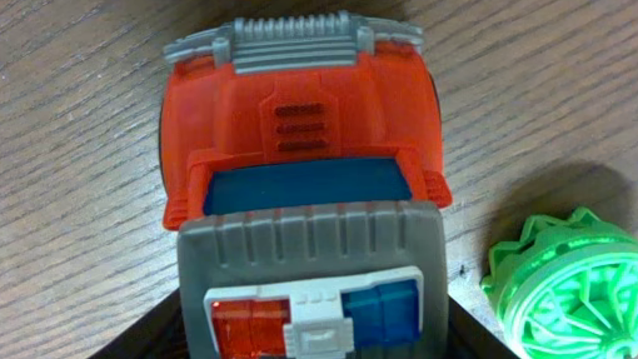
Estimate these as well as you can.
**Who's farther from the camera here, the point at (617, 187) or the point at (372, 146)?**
The point at (617, 187).

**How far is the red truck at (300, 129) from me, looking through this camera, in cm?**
About 7.4 centimetres.

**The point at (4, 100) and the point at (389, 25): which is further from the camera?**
The point at (4, 100).

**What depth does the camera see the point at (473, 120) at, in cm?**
About 11.9 centimetres.

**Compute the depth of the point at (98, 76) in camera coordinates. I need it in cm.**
About 10.7 centimetres.

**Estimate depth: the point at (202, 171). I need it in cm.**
About 7.2 centimetres.

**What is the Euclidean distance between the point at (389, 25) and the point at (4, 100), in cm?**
About 10.5 centimetres.

